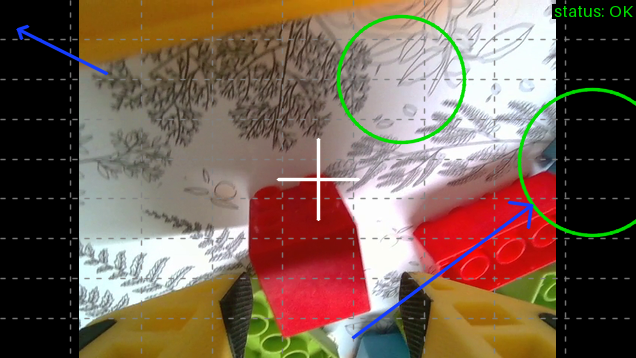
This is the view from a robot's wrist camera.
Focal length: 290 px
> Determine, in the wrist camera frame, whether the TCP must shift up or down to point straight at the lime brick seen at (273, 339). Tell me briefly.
Should be down.
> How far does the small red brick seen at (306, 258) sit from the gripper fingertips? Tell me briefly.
Something like 1.9 cm.
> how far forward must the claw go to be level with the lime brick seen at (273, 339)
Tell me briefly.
Around 1.5 cm to go.
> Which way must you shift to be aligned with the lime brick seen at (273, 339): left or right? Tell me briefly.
Left, I think.
